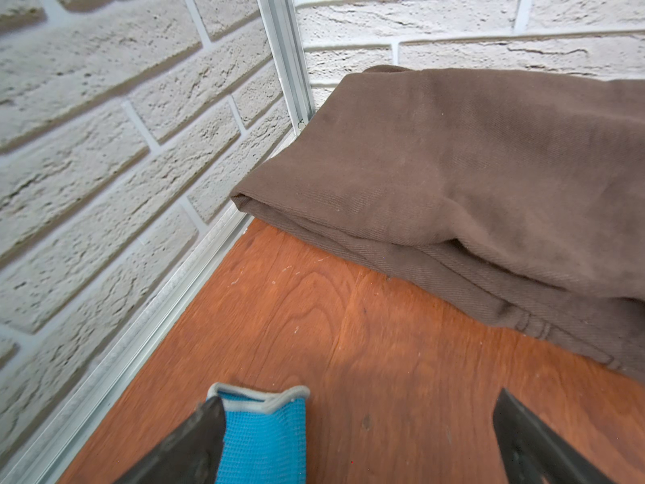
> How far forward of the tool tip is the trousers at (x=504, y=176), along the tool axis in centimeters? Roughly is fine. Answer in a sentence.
Only counting the approach direction, the trousers at (x=504, y=176) are forward of the fingertip plane by 15 cm.
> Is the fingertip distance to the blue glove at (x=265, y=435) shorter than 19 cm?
Yes.
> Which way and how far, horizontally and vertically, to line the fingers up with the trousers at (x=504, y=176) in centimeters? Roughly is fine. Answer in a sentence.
Pointing the fingers straight at the trousers at (x=504, y=176) calls for a shift of 11 cm right and 4 cm up.
